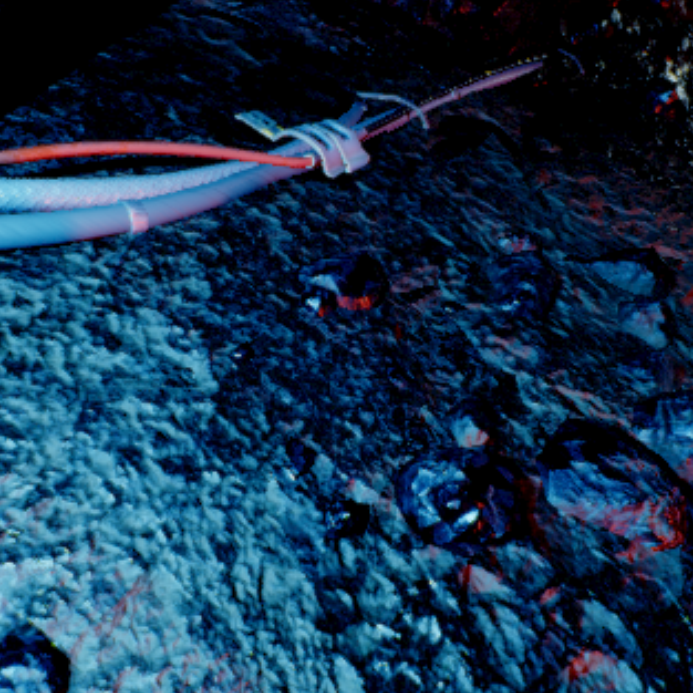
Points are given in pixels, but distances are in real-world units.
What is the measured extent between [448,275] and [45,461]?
1131mm

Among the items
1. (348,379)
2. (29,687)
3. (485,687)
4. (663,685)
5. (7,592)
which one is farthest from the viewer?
(348,379)

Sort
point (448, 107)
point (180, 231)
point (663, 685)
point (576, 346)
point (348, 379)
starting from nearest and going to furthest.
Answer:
point (663, 685), point (348, 379), point (180, 231), point (576, 346), point (448, 107)

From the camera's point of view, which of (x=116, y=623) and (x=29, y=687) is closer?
(x=29, y=687)

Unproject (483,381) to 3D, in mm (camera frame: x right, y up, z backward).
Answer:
(325, -82, -1665)

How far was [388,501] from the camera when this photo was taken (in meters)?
1.35

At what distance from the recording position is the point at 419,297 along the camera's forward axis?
1.83 meters

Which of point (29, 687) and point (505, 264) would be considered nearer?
point (29, 687)

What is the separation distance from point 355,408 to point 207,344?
0.34m

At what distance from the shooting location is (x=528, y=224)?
225 cm

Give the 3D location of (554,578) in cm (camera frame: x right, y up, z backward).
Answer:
(39, -43, -133)

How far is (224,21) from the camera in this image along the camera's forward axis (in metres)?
2.71

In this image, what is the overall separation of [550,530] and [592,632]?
0.66 feet

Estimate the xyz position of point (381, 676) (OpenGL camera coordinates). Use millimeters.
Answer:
(56, -512, -1111)

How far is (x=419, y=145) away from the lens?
241cm

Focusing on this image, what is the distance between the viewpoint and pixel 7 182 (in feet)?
5.14

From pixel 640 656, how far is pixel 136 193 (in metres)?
1.46

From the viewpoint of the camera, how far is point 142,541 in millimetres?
1152

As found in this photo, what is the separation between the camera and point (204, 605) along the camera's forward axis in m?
1.11

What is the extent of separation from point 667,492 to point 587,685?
18.7 inches

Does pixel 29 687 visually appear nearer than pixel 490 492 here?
Yes

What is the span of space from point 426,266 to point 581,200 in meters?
0.87

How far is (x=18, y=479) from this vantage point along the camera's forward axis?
1.17m
